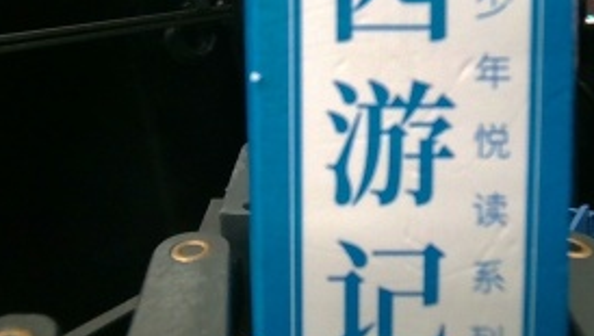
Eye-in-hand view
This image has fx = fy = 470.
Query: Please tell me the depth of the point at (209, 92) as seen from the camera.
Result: It's about 149.7 cm away.
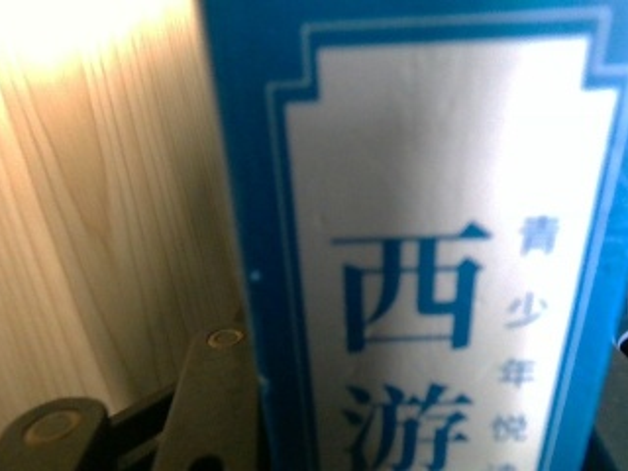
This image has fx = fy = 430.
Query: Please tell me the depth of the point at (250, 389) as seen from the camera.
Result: It's about 7.2 cm away.
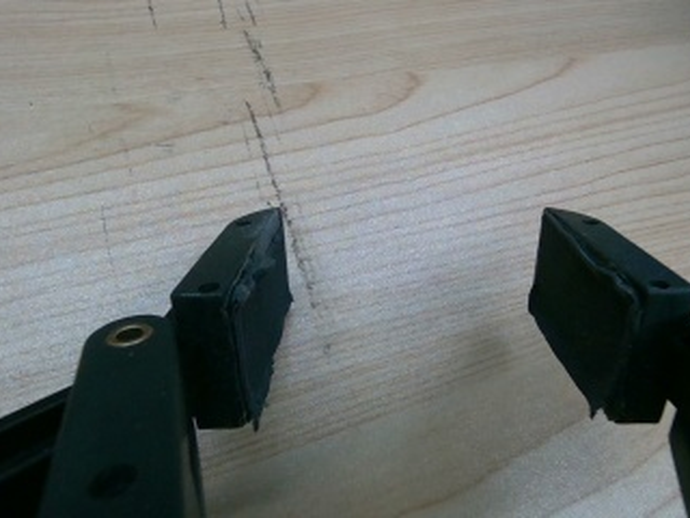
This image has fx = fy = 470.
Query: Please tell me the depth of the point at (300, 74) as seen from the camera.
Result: It's about 14.5 cm away.
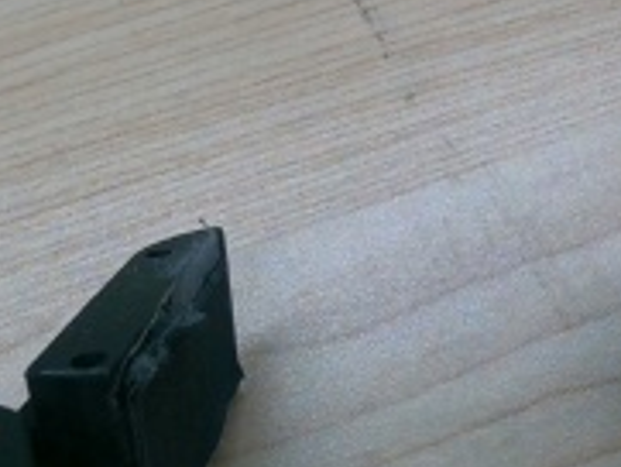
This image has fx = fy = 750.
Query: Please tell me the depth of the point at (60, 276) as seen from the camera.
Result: It's about 12.0 cm away.
